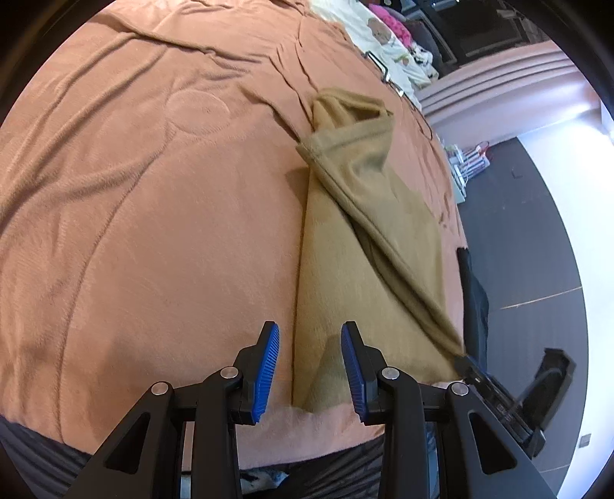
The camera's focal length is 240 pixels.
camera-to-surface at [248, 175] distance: 162 millimeters
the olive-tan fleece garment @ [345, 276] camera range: 167 millimeters
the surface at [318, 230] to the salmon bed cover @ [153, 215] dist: 110 millimeters
